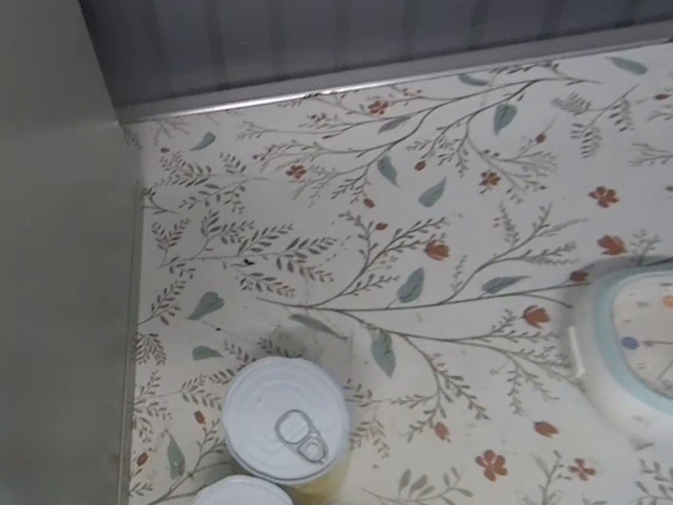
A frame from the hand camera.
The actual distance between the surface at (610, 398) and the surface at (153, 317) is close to 29.4 cm.
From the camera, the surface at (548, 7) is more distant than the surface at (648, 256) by 11.7 cm.
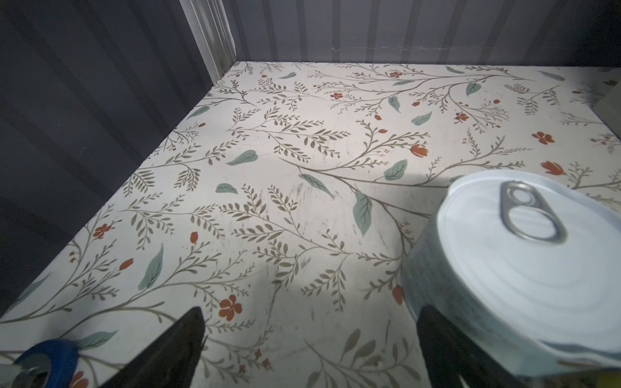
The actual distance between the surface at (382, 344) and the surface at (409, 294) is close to 3.0 cm.
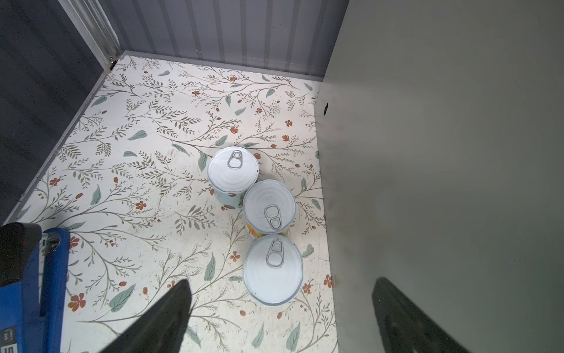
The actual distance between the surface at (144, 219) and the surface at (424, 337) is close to 35.0 cm.
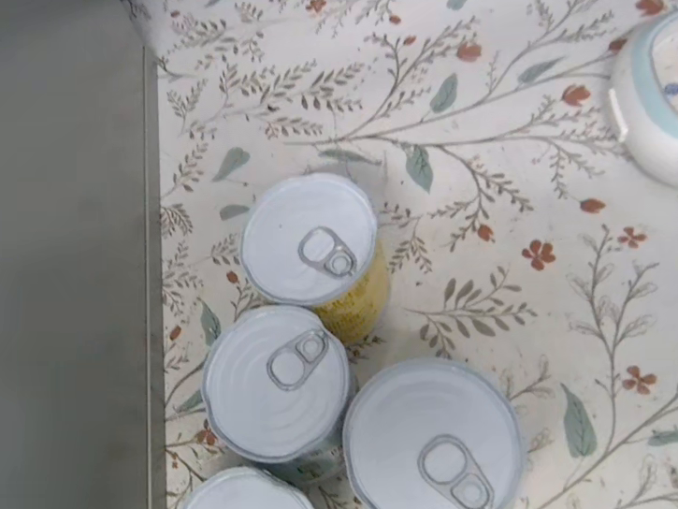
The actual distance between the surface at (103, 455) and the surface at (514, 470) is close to 19.0 cm.
